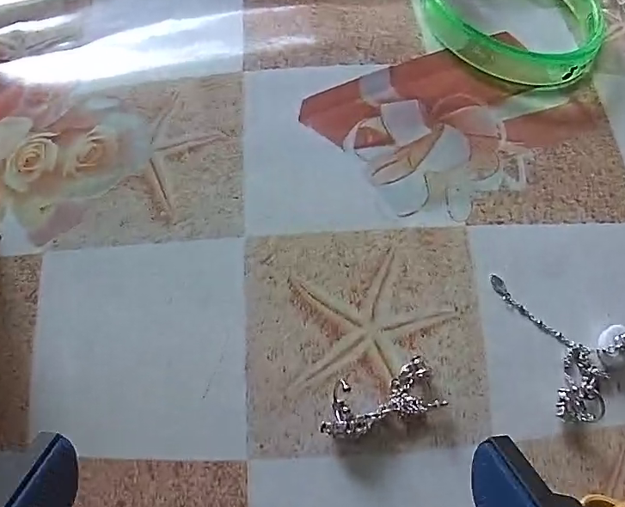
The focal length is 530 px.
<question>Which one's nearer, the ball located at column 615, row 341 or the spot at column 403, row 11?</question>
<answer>the ball located at column 615, row 341</answer>
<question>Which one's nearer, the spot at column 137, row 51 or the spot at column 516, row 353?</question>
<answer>the spot at column 516, row 353</answer>
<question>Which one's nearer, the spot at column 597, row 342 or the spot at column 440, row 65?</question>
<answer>the spot at column 597, row 342</answer>
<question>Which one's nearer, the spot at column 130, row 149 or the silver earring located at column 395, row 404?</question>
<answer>the silver earring located at column 395, row 404</answer>
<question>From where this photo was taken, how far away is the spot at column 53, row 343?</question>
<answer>0.144 m</answer>
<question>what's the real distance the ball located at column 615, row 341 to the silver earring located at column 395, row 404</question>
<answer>0.069 m</answer>
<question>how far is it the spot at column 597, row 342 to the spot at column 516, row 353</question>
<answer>0.028 m</answer>
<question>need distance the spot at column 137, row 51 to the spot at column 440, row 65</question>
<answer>0.112 m</answer>
